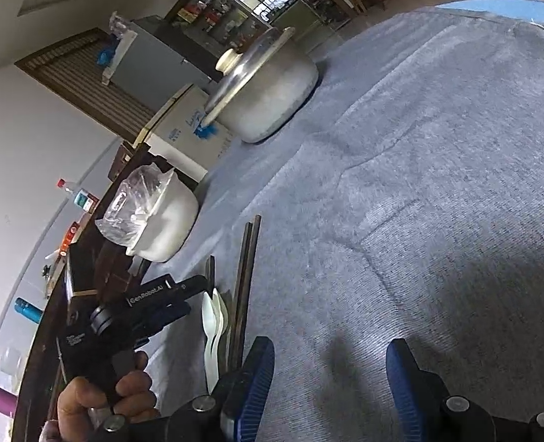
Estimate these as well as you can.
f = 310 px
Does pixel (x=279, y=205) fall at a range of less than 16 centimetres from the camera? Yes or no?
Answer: No
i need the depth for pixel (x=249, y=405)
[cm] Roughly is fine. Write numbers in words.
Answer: Eight centimetres
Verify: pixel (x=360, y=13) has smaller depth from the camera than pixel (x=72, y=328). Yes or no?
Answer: No
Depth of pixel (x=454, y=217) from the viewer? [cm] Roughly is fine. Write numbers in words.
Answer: Fourteen centimetres
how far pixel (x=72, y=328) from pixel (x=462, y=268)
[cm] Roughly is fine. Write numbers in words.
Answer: Twenty-eight centimetres
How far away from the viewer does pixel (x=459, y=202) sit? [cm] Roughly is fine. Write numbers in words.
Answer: Fourteen centimetres
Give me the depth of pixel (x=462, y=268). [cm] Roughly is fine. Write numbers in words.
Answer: Twelve centimetres
